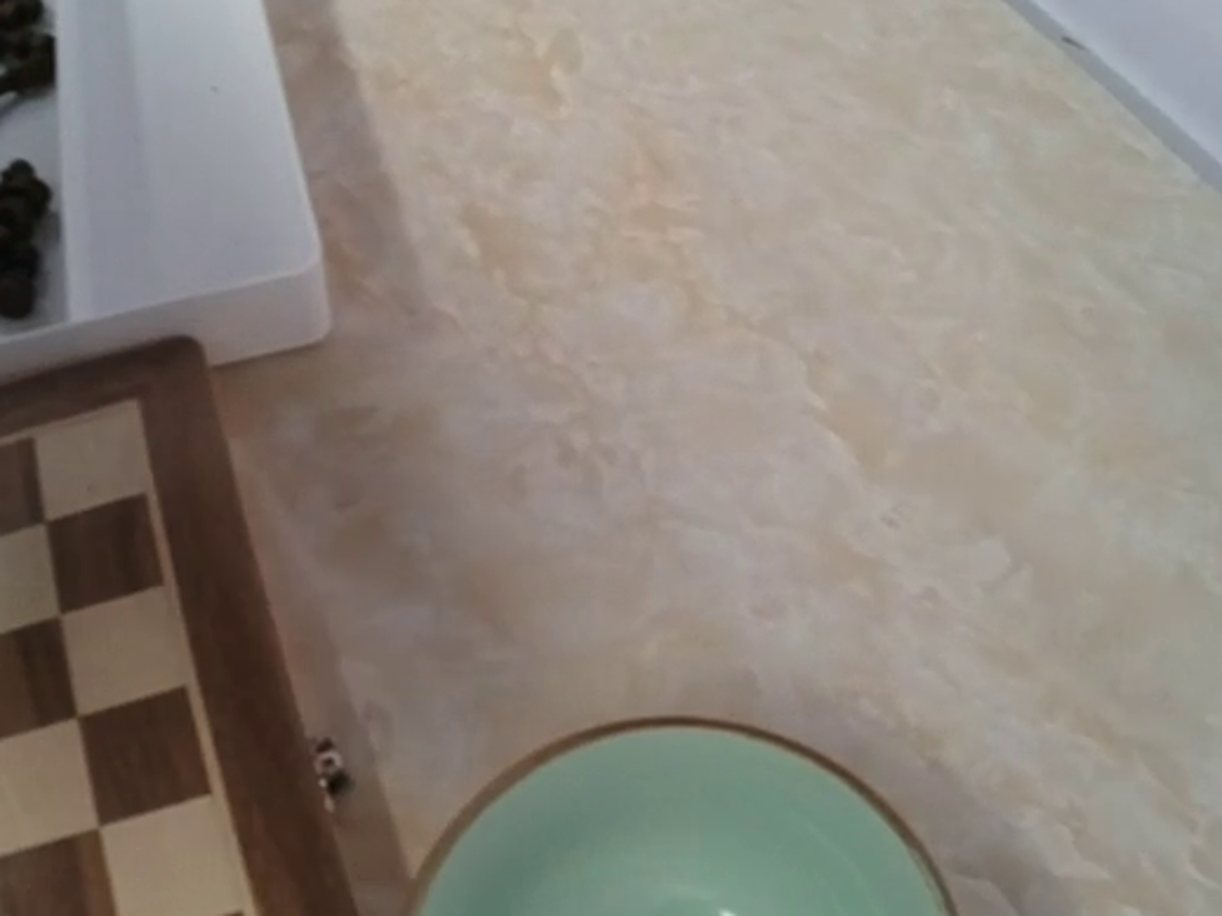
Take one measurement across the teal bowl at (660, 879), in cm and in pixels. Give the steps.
Physical span ≈ 11.0 cm
Edge pixels: (420, 878), (940, 878)
Apparent span = 940 − 420 = 520 px
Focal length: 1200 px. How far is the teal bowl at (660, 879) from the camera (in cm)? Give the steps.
Depth = focal length × physical span ÷ apparent span = 1200 × 11.0 ÷ 520 = 25.4 cm
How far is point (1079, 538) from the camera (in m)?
0.357
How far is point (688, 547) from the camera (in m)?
0.354
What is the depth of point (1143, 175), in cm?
44.4
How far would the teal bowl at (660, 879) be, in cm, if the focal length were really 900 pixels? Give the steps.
Depth = focal length × physical span ÷ apparent span = 900 × 11.0 ÷ 520 = 19.0 cm
